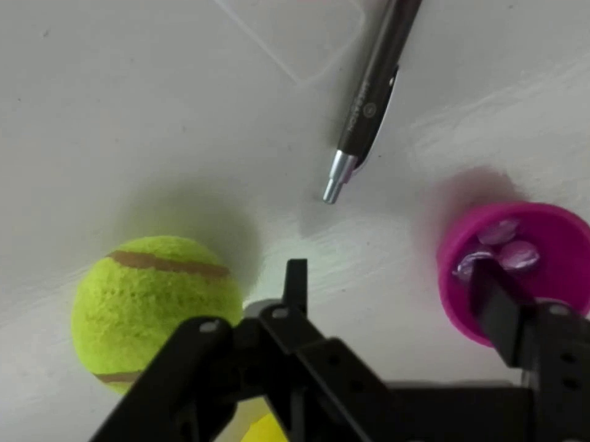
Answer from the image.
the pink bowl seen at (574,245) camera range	161 millimetres
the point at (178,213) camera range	201 millimetres
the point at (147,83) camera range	182 millimetres
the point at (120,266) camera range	159 millimetres
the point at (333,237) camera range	200 millimetres
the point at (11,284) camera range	219 millimetres
